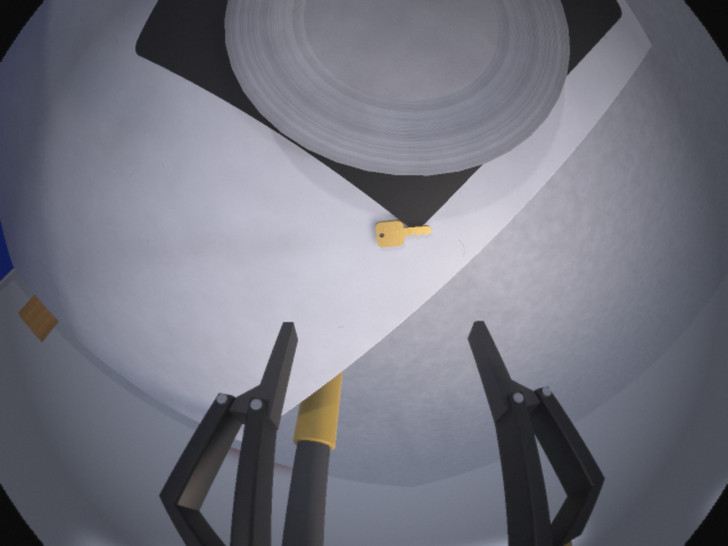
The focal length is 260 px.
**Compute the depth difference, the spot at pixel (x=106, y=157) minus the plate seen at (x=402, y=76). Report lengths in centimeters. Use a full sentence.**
Along the optical axis, the spot at pixel (x=106, y=157) lies beyond the plate seen at (x=402, y=76) by 2.2 centimetres.

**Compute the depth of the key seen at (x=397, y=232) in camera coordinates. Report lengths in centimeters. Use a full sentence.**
In this image, the depth of the key seen at (x=397, y=232) is roughly 20.4 centimetres.

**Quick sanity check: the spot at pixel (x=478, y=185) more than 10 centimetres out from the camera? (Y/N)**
Y

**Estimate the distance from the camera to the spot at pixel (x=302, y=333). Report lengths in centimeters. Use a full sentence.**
The distance from the camera to the spot at pixel (x=302, y=333) is 27.9 centimetres.

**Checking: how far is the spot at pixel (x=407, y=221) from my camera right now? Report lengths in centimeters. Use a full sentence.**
Relative to the camera, the spot at pixel (x=407, y=221) sits at a depth of 20.1 centimetres.

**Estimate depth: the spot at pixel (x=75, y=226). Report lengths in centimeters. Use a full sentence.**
In this image, the depth of the spot at pixel (x=75, y=226) is roughly 20.2 centimetres.

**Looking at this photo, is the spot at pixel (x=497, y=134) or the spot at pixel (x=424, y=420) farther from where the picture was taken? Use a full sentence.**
Comparing the spot at pixel (x=424, y=420) and the spot at pixel (x=497, y=134), the more distant object is the spot at pixel (x=424, y=420).

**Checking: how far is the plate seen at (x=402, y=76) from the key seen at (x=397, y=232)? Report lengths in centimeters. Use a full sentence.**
The key seen at (x=397, y=232) lies at a distance from the plate seen at (x=402, y=76) of about 11.8 centimetres.

